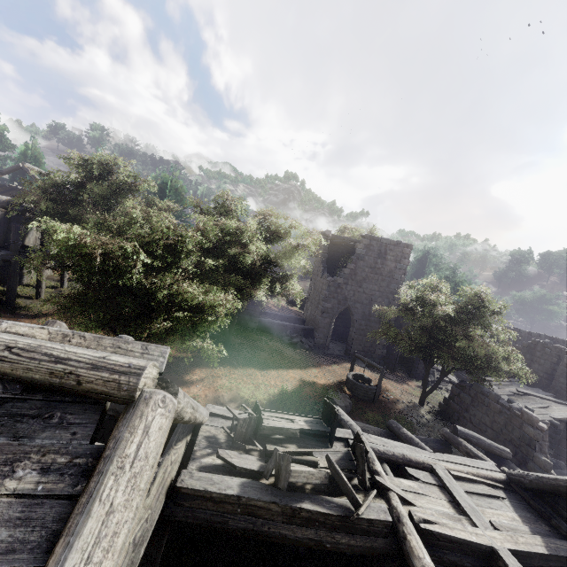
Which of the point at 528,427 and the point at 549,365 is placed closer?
the point at 528,427

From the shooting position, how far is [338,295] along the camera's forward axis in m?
22.0

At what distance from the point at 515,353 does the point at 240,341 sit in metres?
14.5

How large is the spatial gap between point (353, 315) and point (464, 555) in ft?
55.4

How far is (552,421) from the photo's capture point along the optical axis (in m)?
14.7

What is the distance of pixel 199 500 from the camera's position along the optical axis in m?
5.32

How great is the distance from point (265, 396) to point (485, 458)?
8.23m

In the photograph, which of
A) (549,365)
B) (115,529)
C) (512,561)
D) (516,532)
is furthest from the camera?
(549,365)

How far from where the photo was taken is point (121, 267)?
8180mm

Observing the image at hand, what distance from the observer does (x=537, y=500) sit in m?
7.50

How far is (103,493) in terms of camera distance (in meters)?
2.12

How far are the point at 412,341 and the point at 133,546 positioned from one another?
49.8ft

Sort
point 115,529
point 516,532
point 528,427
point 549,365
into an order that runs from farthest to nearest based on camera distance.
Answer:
point 549,365 → point 528,427 → point 516,532 → point 115,529

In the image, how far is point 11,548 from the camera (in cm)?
196

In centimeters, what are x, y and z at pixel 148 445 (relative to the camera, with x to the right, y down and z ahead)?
(-117, 141, 246)

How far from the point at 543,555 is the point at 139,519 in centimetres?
805

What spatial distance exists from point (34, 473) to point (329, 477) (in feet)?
19.8

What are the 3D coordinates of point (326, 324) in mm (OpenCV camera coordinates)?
(3365, 3226, 22203)

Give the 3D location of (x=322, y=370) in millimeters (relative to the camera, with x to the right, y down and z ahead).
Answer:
(2385, 5401, 17547)

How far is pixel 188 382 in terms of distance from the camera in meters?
13.0

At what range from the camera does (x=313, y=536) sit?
548cm

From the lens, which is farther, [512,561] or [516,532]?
[516,532]

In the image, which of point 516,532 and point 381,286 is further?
point 381,286
